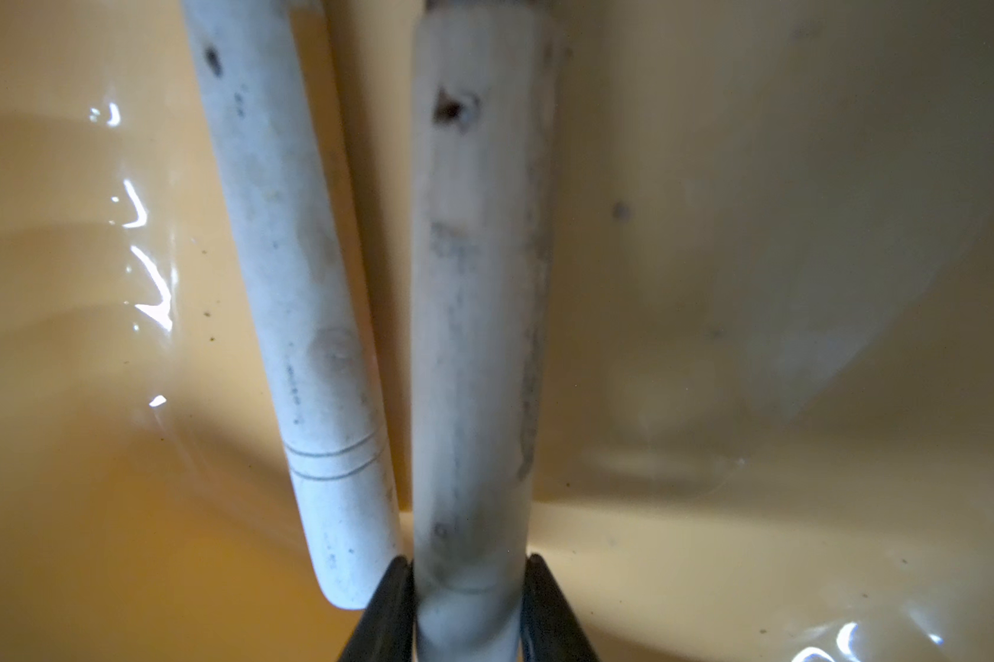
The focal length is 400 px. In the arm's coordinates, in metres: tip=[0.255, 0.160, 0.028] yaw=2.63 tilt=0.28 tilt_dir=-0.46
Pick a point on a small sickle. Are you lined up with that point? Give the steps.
Small sickle: at (470, 307)
Where the gripper would land: (461, 577)
Gap right in the image ~ 0.003 m
Gap up in the image ~ 0.068 m
Image right, in the arm's axes = (cos(yaw), sin(yaw)) = (cos(2.63), sin(2.63)) = (-0.872, 0.490)
Image up, in the arm's axes = (-sin(yaw), cos(yaw)) = (-0.490, -0.872)
Move = gap right * image right + gap up * image up = 0.003 * (-0.872, 0.490) + 0.068 * (-0.490, -0.872) = (-0.036, -0.058) m
New position = tip + move = (0.255, 0.160) + (-0.036, -0.058) = (0.219, 0.102) m
Length of the move = sqrt((-0.036)**2 + (-0.058)**2) = 0.068 m
Lined up (within 0.02 m)? 0.068 >= 0.02, so no
